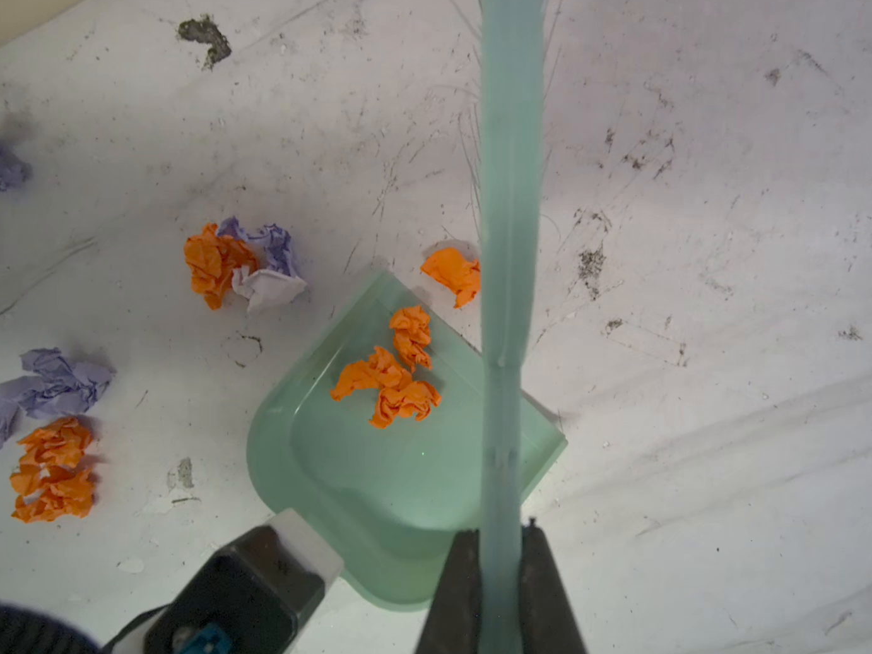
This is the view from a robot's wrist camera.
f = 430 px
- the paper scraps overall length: 5.5 centimeters
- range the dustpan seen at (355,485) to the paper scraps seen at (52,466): 18.4 centimeters
